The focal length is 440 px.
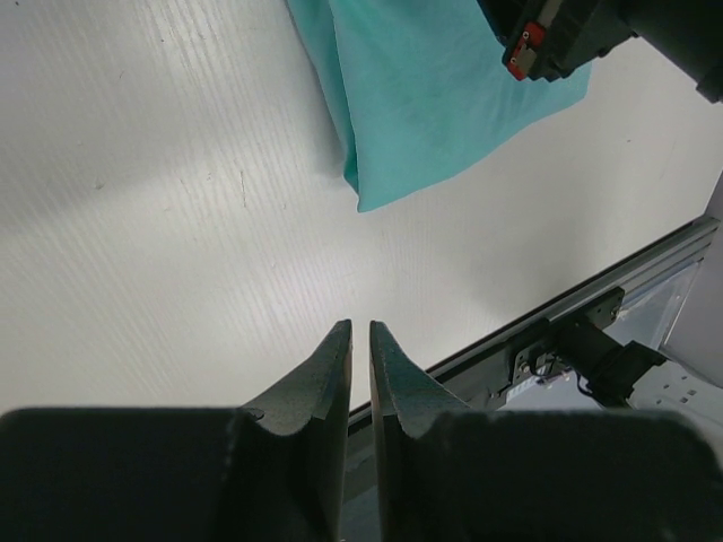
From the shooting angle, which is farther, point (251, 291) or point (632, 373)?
point (632, 373)

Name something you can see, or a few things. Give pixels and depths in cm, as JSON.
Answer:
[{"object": "metal rail", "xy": [629, 272], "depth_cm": 59.7}, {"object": "teal t-shirt", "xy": [429, 102], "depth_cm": 25.0}]

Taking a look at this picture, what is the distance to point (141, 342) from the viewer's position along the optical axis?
29.3 centimetres

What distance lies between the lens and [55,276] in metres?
0.242

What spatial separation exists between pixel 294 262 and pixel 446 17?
181 millimetres

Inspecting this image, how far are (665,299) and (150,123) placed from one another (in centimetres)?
80.3

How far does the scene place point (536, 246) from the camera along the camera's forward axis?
1.491 ft

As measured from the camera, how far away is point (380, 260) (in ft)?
1.171

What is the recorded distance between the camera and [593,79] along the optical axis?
0.358m

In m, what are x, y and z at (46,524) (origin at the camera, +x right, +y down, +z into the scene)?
(-0.019, 0.015, 0.027)

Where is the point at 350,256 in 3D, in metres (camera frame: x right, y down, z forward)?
(-0.006, -0.022, 0.340)

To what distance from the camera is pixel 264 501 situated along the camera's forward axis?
0.048 meters

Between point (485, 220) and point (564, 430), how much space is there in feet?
1.253

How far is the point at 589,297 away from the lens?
1.863 feet

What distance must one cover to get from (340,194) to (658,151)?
0.390 m

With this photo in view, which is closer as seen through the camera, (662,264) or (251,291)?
(251,291)

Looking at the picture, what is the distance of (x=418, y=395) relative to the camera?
0.268 feet
